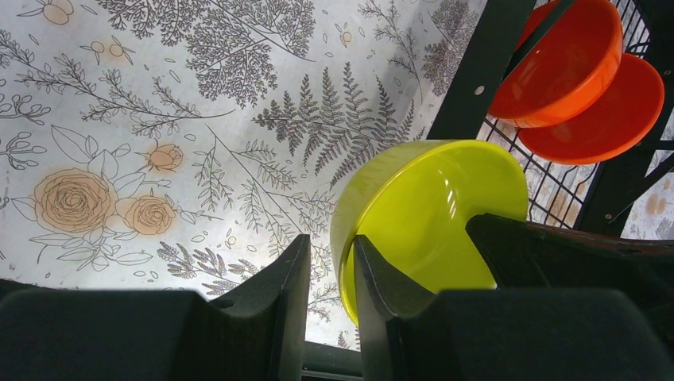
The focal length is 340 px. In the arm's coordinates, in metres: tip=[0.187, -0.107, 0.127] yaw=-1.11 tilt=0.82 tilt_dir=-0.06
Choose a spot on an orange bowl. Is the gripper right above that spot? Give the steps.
Orange bowl: at (558, 82)
Spot straight below the gripper: (333, 237)
Error right in the picture ≈ 0.231 m
Error up in the picture ≈ 0.085 m
Picture right, in the arm's axes = (cos(yaw), sin(yaw)) = (cos(-1.11), sin(-1.11)) = (0.445, -0.896)
Picture up, in the arm's axes = (-sin(yaw), cos(yaw)) = (0.896, 0.445)
Move = error right * picture right + error up * picture up = 0.231 * (0.445, -0.896) + 0.085 * (0.896, 0.445) = (0.179, -0.169) m
Target = tip + move = (0.187, -0.107) + (0.179, -0.169) = (0.366, -0.276) m
Length of the move = sqrt(0.179^2 + (-0.169)^2) = 0.246 m
Lined up (within 0.02 m)? 0.246 >= 0.02, so no
